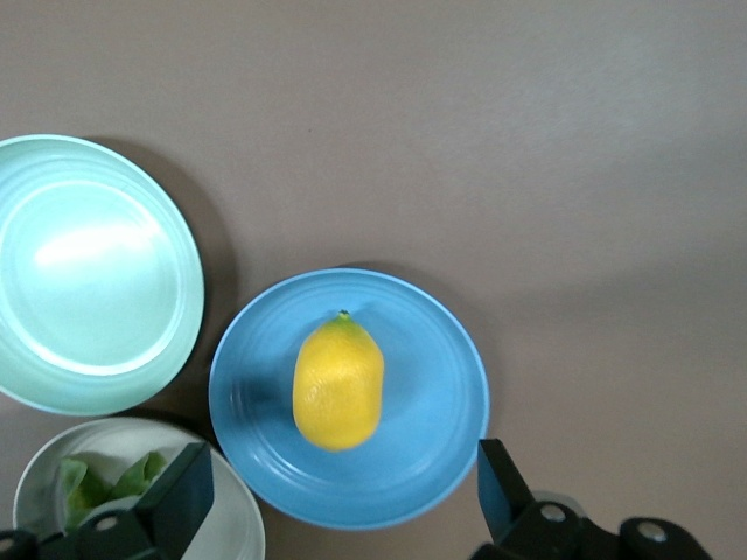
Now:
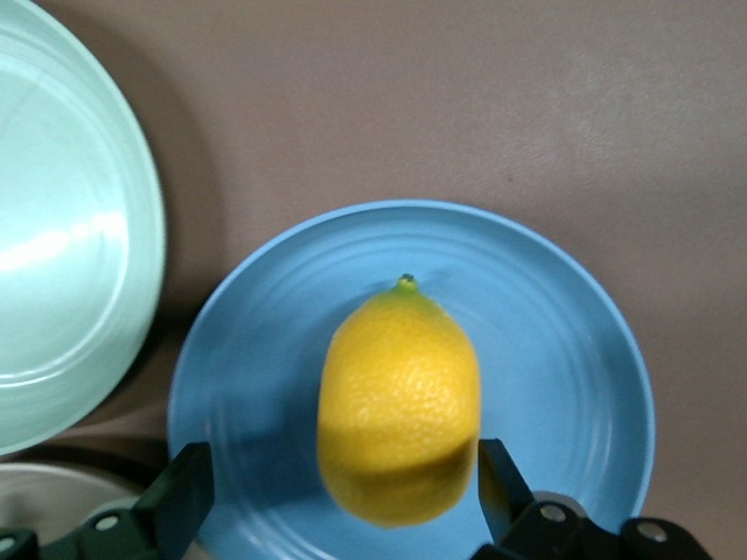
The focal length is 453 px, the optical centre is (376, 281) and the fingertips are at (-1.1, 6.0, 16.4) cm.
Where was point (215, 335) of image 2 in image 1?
[233, 344]
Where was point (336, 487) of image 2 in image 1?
[300, 426]
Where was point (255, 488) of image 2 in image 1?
[258, 430]
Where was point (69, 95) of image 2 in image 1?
[140, 201]
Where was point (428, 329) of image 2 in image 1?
[350, 344]
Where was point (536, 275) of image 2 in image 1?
[424, 308]
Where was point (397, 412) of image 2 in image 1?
[331, 389]
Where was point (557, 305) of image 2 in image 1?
[436, 323]
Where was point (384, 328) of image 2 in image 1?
[326, 344]
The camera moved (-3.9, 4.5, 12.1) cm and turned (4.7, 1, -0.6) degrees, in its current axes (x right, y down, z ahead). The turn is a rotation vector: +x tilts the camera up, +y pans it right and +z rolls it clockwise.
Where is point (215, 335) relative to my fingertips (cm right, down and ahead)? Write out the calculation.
Match in image 1: (233, 344)
Lens distortion: small
With the camera's turn undone = (233, 344) rotated by (-4.7, -1, 0.6) degrees = (221, 381)
Disparity in y = 381 − 335 = 46 px
Pixels from centre = 381 − 281 = 100 px
Depth = (focal length × move down − pixels from centre × move ahead) / disparity = (453 × 4.5 − 100 × 12.1) / 46 = (2038.5 − 1210) / 46 = 828.5 / 46 = 18.0 cm
Right of the camera = (x − centre x) × depth / focal length = (215 − 376) × 18.0 / 453 = -6.4 cm
Down from the camera = (y − centre y) × depth / focal length = (335 − 281) × 18.0 / 453 = 2.1 cm
From the fingertips = (right, down, depth) − fingertips = (-6.4, 2.1, 18.0) − (-1.1, 6.0, 16.4) = (-5.3, -3.9, 1.6) cm
Between the fingers? no
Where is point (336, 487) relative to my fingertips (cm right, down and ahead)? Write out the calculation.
Match in image 1: (300, 426)
Lens distortion: small
With the camera's turn undone = (300, 426) rotated by (-4.7, -1, 0.6) degrees = (288, 468)
Disparity in x = 288 − 336 = -48 px
Pixels from centre = 288 − 376 = -88 px
Depth = (focal length × move right − pixels from centre × move ahead) / disparity = (453 × (-3.9) − (-88) × 12.1) / (-48) = (-1766.7 − (-1064.8)) / (-48) = -701.9 / (-48) = 14.6 cm
Right of the camera = (x − centre x) × depth / focal length = (336 − 376) × 14.6 / 453 = -1.3 cm
Down from the camera = (y − centre y) × depth / focal length = (487 − 281) × 14.6 / 453 = 6.6 cm
From the fingertips = (right, down, depth) − fingertips = (-1.3, 6.6, 14.6) − (-1.1, 6.0, 16.4) = (-0.2, 0.6, -1.8) cm
Between the fingers? yes
